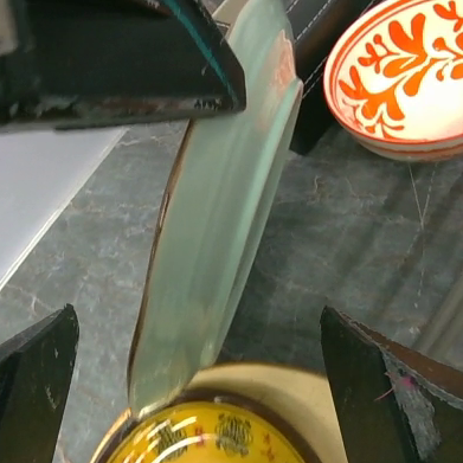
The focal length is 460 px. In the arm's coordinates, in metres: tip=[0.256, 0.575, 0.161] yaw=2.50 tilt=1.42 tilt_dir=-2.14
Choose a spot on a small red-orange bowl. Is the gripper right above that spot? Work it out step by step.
Small red-orange bowl: at (437, 69)
Spot straight below the gripper: (199, 321)
Offset right in the image ≈ 0.115 m
Offset up in the image ≈ 0.191 m
Image right, in the arm's axes = (cos(yaw), sin(yaw)) = (cos(2.50), sin(2.50)) = (-0.801, 0.598)
Image up, in the arm's axes = (-sin(yaw), cos(yaw)) = (-0.598, -0.801)
Move = offset right * image right + offset up * image up = 0.115 * (-0.801, 0.598) + 0.191 * (-0.598, -0.801) = (-0.206, -0.084) m
New position = tip + move = (0.256, 0.575) + (-0.206, -0.084) = (0.050, 0.491) m
Length of the move = sqrt((-0.206)^2 + (-0.084)^2) = 0.222 m
Lined up (within 0.02 m)? 0.222 >= 0.02, so no
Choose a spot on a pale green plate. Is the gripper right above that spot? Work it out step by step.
Pale green plate: at (232, 155)
Spot straight below the gripper: (199, 321)
Offset right in the image ≈ 0.025 m
Offset up in the image ≈ 0.036 m
Image right, in the arm's axes = (cos(yaw), sin(yaw)) = (cos(2.50), sin(2.50)) = (-0.801, 0.598)
Image up, in the arm's axes = (-sin(yaw), cos(yaw)) = (-0.598, -0.801)
Move = offset right * image right + offset up * image up = 0.025 * (-0.801, 0.598) + 0.036 * (-0.598, -0.801) = (-0.042, -0.014) m
New position = tip + move = (0.256, 0.575) + (-0.042, -0.014) = (0.214, 0.561) m
Length of the move = sqrt((-0.042)^2 + (-0.014)^2) = 0.044 m
Lined up (within 0.02 m)? 0.044 >= 0.02, so no
